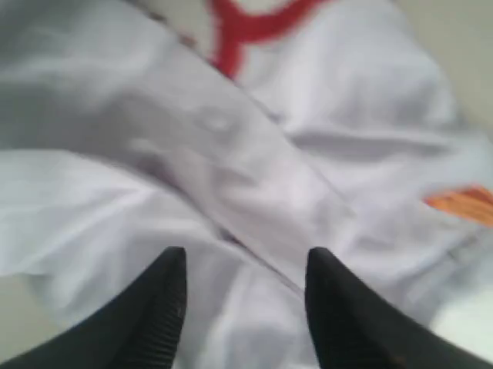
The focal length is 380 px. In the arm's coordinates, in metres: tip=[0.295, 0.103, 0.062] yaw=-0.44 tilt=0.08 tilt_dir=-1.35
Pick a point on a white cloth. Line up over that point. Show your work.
White cloth: pixel (253, 177)
Where the gripper would land: (235, 173)
Error right in the picture ≈ 0.008 m
Error up in the picture ≈ -0.002 m
Picture right, in the arm's axes = (cos(yaw), sin(yaw)) = (cos(-0.44), sin(-0.44)) = (0.905, -0.426)
Picture up, in the arm's axes = (-sin(yaw), cos(yaw)) = (0.426, 0.905)
Move = error right * picture right + error up * picture up = 0.008 * (0.905, -0.426) + (-0.002) * (0.426, 0.905) = (0.006, -0.005) m
Goal = tip + move = (0.295, 0.103) + (0.006, -0.005) = (0.301, 0.098) m
Distance to move = sqrt(0.006^2 + (-0.005)^2) = 0.008 m
Lined up already (within 0.02 m)? 0.008 < 0.02, so yes
